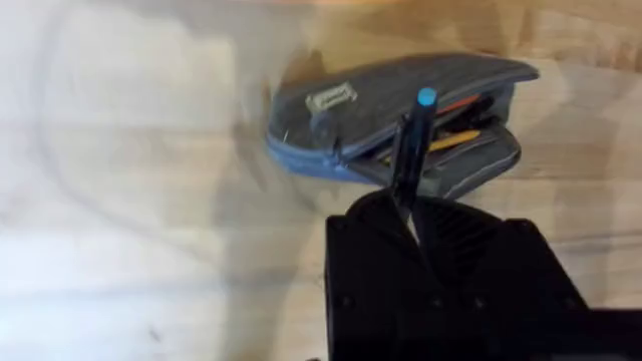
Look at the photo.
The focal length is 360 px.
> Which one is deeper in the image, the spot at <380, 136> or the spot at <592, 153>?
the spot at <592, 153>
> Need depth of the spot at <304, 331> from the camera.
0.406 m
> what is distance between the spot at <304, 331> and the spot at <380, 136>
0.248 m
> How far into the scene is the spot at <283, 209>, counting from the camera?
0.364 m
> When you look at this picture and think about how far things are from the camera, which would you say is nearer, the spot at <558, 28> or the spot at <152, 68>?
the spot at <152, 68>
